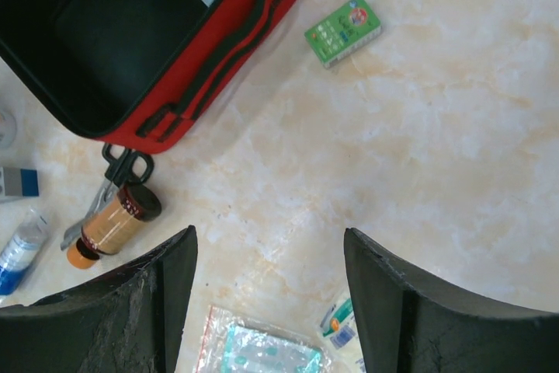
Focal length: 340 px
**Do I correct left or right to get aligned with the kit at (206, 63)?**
left

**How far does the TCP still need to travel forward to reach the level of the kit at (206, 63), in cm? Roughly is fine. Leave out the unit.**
18

